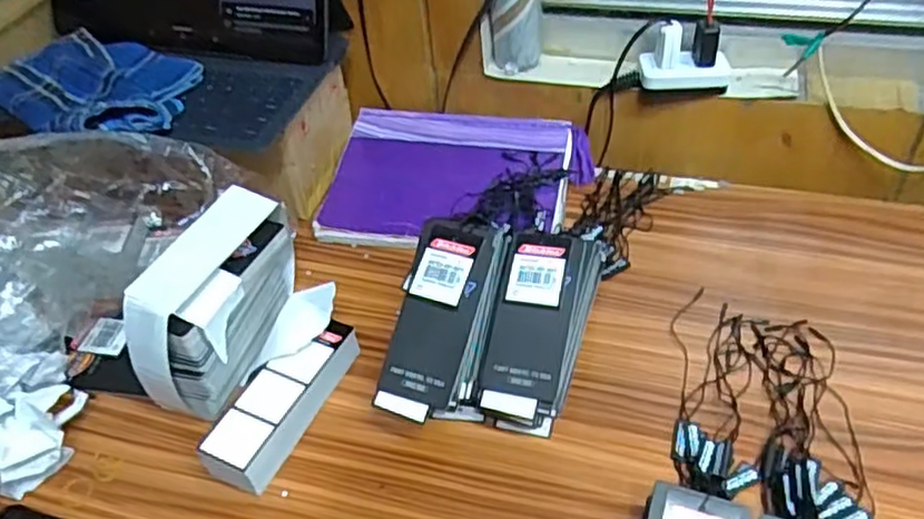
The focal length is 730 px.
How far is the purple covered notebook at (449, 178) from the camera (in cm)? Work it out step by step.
Edges: (337, 164), (592, 180)
Real span ≈ 22.2 cm
Span in the image = √((592 - 337)² + (180 - 164)²) = 256 px
Distance = focal length × real span / span in the image = 730 × 22.2 / 256 = 63.3 cm
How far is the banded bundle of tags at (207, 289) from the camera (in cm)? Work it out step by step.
Edges: (261, 195), (153, 402)
Real span ≈ 15.9 cm
Span in the image = √((261 - 153)² + (402 - 195)²) = 233 px
Distance = focal length × real span / span in the image = 730 × 15.9 / 233 = 49.8 cm
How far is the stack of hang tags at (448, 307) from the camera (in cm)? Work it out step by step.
Edges: (467, 224), (416, 422)
Real span ≈ 13.5 cm
Span in the image = √((467 - 416)² + (422 - 224)²) = 204 px
Distance = focal length × real span / span in the image = 730 × 13.5 / 204 = 48.3 cm
